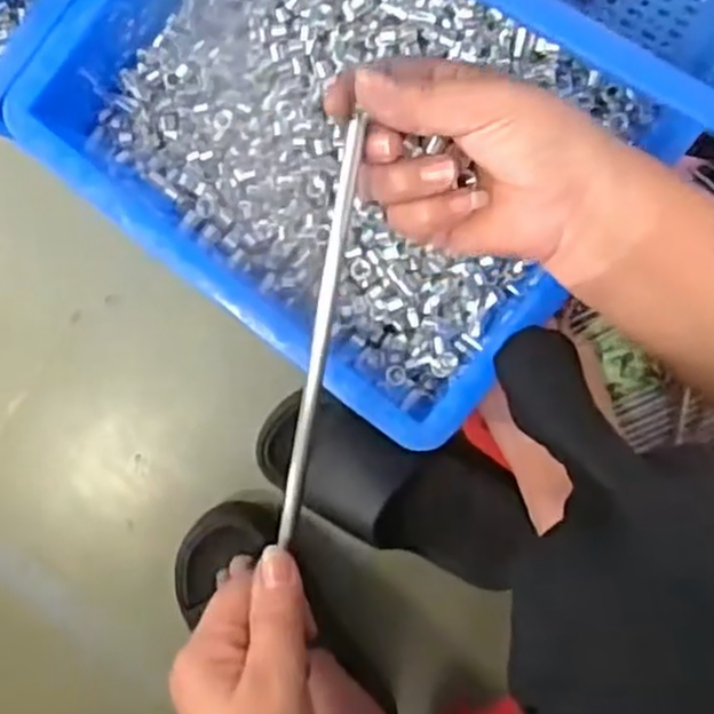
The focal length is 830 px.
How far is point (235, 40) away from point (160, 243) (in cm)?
14.0

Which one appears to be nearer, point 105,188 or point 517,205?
point 517,205

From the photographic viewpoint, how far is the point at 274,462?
70.7cm

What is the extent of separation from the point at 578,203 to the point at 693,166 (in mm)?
304

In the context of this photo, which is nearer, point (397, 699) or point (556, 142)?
point (556, 142)

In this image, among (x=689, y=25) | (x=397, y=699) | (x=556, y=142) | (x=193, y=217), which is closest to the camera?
(x=556, y=142)

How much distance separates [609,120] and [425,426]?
19.8 centimetres

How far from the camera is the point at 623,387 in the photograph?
23.85 inches

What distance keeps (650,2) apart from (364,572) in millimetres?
523

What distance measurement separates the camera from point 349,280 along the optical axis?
487 mm

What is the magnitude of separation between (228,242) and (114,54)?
0.139 meters

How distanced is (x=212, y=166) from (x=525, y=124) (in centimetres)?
23.3

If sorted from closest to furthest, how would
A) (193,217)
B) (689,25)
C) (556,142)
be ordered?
(556,142) → (689,25) → (193,217)

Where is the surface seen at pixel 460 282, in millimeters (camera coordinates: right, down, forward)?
(58, -43, 466)

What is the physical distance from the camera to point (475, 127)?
1.107 feet

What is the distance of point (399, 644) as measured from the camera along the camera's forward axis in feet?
2.463

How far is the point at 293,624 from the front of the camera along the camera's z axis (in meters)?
0.375

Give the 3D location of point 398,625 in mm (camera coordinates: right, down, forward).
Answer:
(35, 234, 750)

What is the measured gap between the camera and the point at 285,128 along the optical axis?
1.626 ft

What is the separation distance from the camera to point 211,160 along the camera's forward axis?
501 millimetres

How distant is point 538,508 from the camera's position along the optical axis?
591 mm

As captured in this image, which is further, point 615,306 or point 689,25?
point 689,25

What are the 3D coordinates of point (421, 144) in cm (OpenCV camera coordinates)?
(2.9, -9.6, 36.6)
